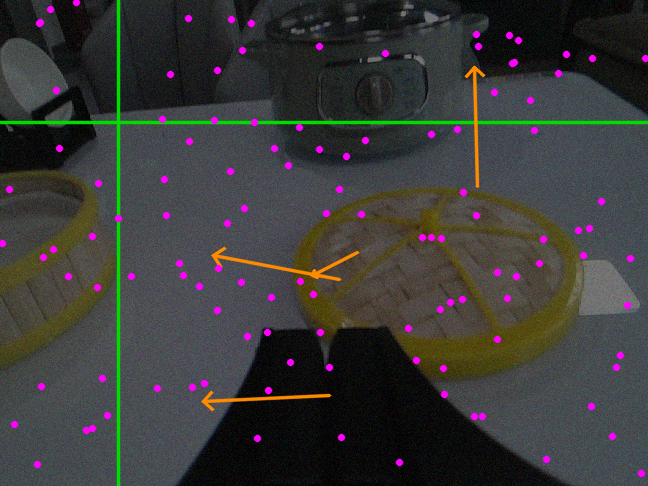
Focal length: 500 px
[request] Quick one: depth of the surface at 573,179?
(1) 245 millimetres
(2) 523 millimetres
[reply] (2)
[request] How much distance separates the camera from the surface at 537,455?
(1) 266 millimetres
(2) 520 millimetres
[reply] (1)
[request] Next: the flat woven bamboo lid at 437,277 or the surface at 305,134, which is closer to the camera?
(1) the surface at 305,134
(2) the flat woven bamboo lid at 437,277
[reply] (2)
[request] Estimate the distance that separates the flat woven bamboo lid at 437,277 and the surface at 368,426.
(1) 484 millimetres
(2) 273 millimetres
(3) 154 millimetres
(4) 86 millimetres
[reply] (2)
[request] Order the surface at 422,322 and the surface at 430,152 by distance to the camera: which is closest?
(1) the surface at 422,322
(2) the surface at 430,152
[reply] (1)
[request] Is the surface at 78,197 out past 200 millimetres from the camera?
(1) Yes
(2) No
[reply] (1)
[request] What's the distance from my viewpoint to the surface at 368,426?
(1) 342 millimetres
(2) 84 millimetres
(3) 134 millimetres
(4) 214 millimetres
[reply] (2)
